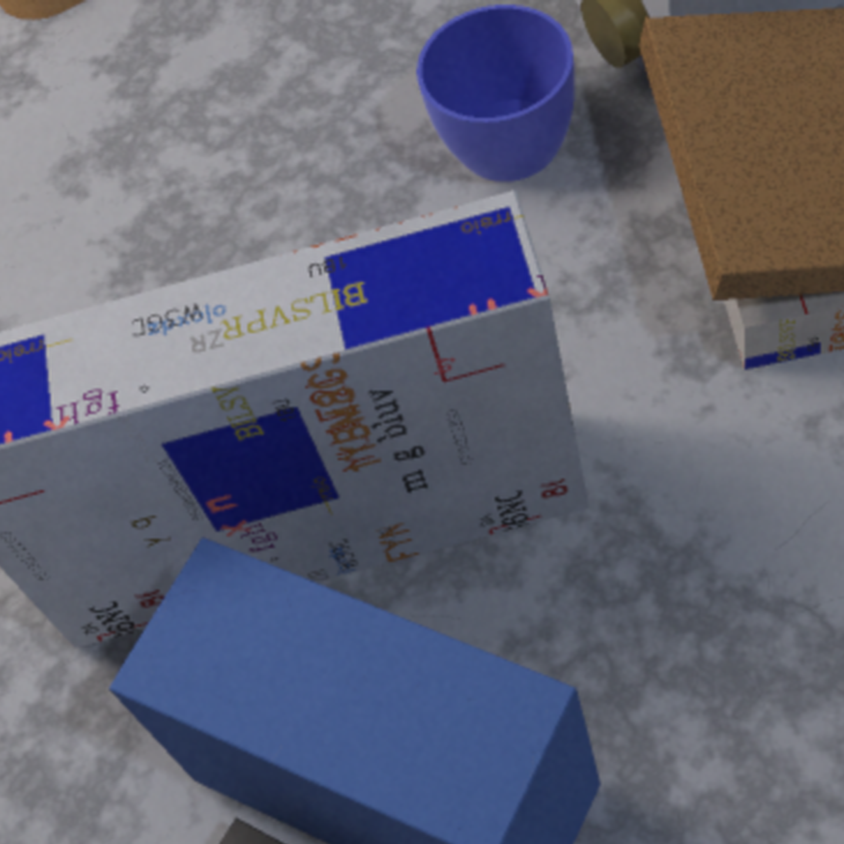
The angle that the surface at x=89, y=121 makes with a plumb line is 90 degrees.
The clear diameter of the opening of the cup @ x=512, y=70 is 5.0 cm.
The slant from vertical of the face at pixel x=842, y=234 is 77 degrees.
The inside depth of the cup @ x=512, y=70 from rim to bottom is 3.8 cm.
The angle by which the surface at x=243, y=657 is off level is 0 degrees.
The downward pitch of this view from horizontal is 57 degrees.
